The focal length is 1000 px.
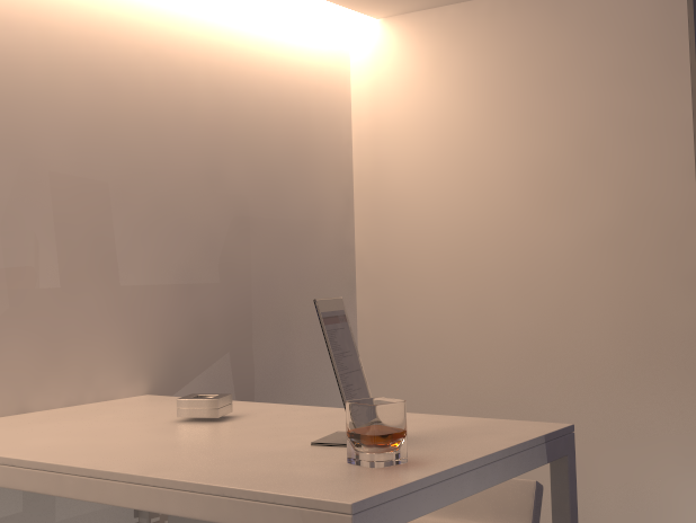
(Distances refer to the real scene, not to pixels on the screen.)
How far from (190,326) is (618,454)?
5.45ft

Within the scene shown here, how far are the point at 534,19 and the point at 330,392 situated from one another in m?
1.75

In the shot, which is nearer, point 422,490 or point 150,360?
point 422,490

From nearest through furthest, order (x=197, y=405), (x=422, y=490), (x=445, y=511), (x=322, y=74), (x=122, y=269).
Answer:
(x=422, y=490)
(x=197, y=405)
(x=445, y=511)
(x=122, y=269)
(x=322, y=74)

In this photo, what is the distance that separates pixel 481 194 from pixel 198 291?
4.12 ft

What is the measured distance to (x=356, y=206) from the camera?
4.45 m

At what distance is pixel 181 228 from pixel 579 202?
5.00 ft

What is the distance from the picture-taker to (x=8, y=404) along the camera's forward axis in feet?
9.55

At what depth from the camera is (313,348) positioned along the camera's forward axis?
4.17 m

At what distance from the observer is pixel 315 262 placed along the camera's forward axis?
4201 millimetres

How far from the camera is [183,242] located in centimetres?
354

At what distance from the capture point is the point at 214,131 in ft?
12.1

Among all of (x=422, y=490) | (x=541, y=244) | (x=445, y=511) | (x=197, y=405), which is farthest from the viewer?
(x=541, y=244)

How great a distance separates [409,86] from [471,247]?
76 cm

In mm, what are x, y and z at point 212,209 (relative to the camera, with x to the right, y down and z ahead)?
(-502, -194, 3670)

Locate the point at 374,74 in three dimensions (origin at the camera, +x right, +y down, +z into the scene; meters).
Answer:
(0.12, -0.83, 4.39)

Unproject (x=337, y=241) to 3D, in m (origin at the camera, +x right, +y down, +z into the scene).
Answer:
(-0.05, -0.09, 4.33)

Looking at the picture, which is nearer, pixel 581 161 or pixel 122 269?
pixel 122 269

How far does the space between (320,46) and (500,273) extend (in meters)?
1.24

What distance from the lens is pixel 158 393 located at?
11.2 ft

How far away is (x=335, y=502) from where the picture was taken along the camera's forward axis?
5.68 feet

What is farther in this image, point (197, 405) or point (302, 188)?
point (302, 188)

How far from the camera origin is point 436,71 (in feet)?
13.8
